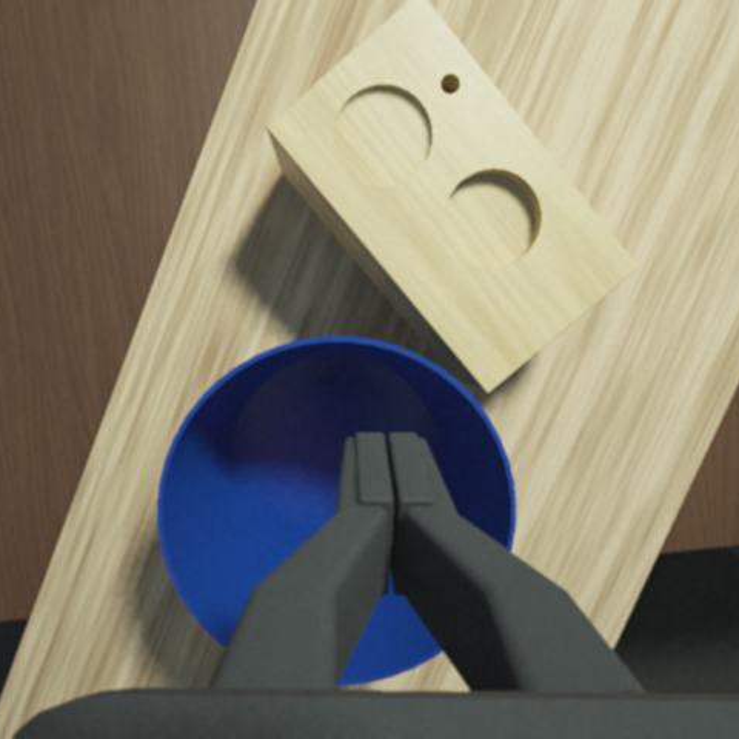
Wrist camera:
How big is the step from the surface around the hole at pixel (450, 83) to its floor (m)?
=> 0.013 m
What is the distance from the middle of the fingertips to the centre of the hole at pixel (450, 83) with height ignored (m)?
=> 0.132 m
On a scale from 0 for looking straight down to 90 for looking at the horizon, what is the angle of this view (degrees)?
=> 7 degrees
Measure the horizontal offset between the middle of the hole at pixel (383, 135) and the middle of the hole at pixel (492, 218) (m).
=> 0.056 m
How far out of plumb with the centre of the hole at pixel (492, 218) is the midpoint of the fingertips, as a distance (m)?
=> 0.092 m
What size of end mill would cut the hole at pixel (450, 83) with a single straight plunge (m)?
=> 0.008 m
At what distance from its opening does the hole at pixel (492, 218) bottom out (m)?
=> 0.007 m
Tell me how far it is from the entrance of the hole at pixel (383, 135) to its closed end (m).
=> 0.004 m
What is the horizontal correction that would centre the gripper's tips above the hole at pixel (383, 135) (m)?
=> 0.107 m
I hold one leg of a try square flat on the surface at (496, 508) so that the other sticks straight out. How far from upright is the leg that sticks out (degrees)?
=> 85 degrees
